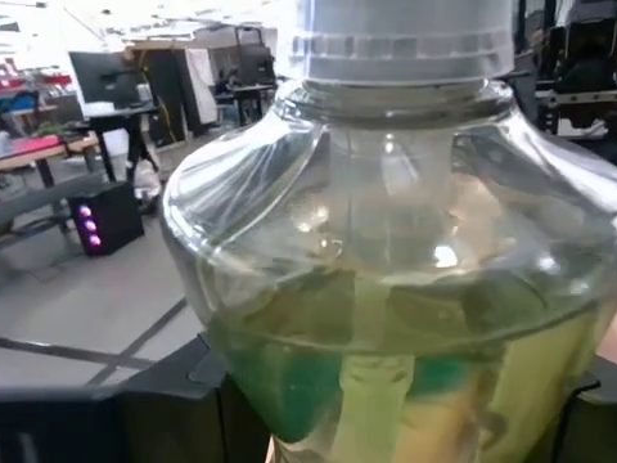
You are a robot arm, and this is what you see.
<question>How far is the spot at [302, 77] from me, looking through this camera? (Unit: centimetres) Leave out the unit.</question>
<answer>6.1</answer>
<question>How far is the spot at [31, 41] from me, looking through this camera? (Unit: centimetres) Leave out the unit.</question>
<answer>360.2</answer>
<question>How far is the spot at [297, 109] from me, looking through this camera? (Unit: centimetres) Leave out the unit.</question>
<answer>6.2</answer>
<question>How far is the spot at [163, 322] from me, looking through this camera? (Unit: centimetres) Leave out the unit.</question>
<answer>256.5</answer>
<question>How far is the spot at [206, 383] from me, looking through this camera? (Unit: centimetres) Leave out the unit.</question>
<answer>6.0</answer>
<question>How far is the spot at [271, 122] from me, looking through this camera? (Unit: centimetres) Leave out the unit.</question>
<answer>6.5</answer>
